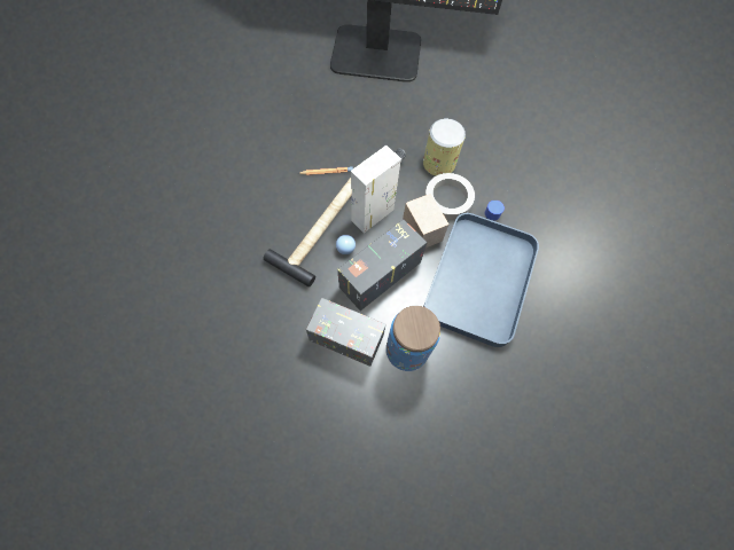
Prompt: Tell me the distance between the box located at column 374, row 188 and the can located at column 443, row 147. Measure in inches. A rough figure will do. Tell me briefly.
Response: approx 8 inches

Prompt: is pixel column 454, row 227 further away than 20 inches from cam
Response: Yep.

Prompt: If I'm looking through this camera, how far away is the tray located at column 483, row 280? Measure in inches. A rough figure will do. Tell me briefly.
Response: About 37 inches.

